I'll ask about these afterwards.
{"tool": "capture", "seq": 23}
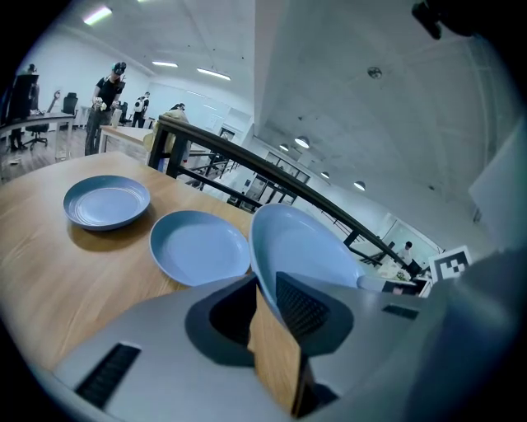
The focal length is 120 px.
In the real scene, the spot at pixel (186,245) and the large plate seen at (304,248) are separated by 10.5 in, point to point.
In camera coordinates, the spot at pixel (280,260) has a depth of 6.4 in.
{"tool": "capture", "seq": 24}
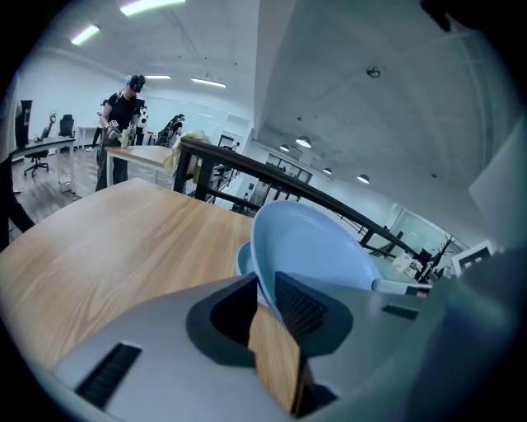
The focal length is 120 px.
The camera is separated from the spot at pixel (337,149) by 179.8 in.
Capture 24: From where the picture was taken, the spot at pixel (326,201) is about 28.4 in away.
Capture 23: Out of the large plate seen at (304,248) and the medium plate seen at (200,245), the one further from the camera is the medium plate.
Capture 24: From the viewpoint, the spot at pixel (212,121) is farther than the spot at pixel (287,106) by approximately 20.1 in.
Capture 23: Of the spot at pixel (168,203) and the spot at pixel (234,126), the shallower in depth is the spot at pixel (168,203).
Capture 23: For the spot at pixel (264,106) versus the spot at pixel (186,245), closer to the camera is the spot at pixel (186,245).
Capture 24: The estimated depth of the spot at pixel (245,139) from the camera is 168.2 in.
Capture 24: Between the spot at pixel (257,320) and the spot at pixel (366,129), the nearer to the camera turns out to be the spot at pixel (257,320).
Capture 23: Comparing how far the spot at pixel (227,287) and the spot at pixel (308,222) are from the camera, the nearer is the spot at pixel (227,287).
